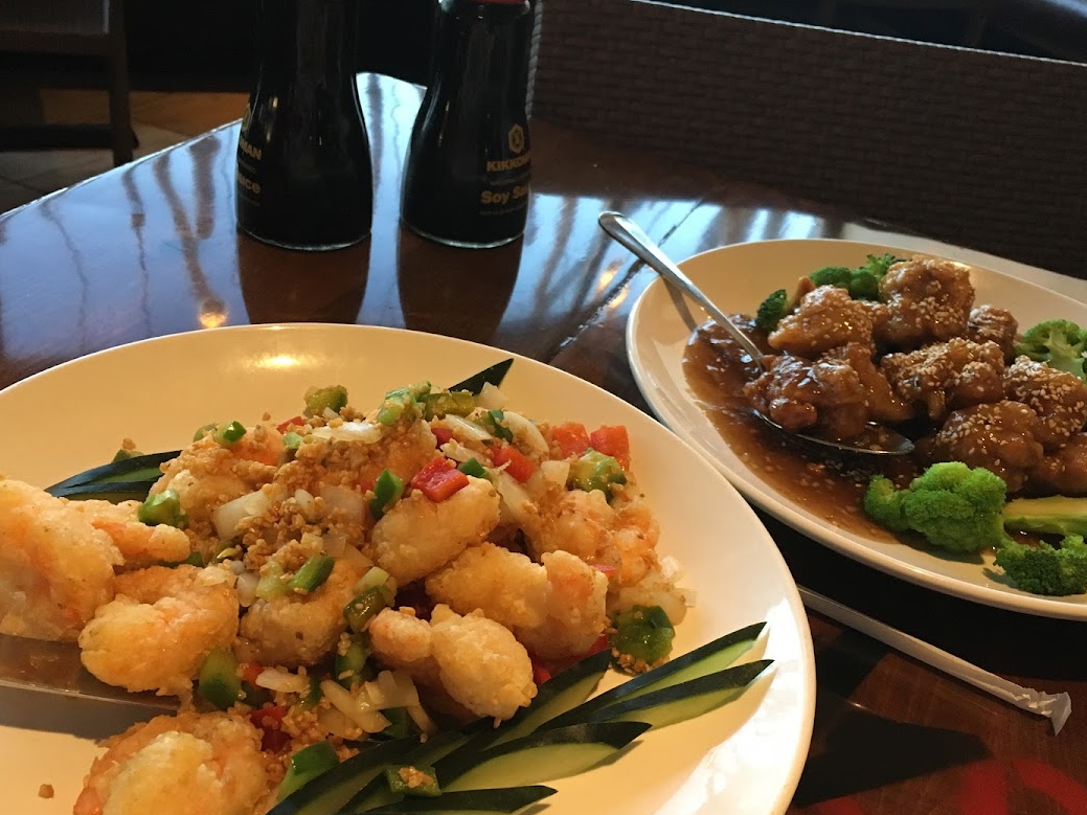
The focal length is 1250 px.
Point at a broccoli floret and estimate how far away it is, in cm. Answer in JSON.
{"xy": [943, 506], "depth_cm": 46.1}
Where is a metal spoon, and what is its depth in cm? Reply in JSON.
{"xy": [680, 281], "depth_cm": 61.2}
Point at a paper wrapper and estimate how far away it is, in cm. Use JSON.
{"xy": [945, 662], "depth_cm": 42.0}
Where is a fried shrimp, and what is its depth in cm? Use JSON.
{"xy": [171, 794], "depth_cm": 31.2}
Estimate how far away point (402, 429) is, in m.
0.39
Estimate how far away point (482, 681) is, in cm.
34.7
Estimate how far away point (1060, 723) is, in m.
0.41
